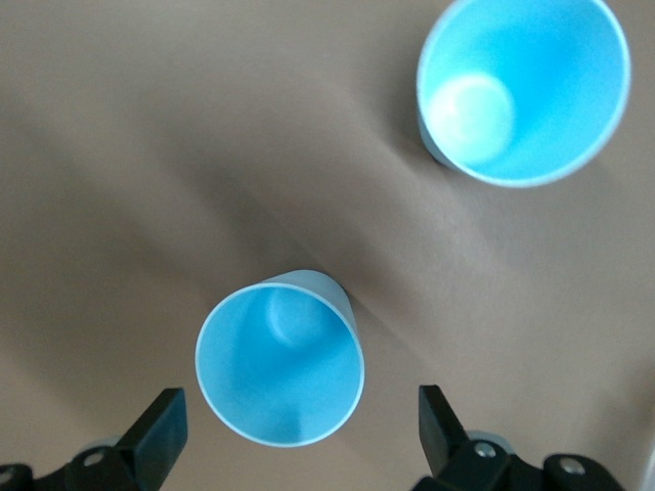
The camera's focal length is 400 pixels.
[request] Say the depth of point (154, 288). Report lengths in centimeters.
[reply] That's 26.4 cm.
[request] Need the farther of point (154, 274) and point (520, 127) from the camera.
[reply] Probably point (154, 274).
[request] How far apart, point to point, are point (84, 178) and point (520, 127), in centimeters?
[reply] It comes to 26.9 cm.
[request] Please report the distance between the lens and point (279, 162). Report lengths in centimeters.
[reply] The depth is 24.5 cm.
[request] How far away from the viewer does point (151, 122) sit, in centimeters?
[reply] Approximately 24.8 cm.
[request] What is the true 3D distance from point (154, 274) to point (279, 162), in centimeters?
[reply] My estimate is 11.3 cm.
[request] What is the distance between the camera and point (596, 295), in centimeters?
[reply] Its depth is about 23.7 cm.
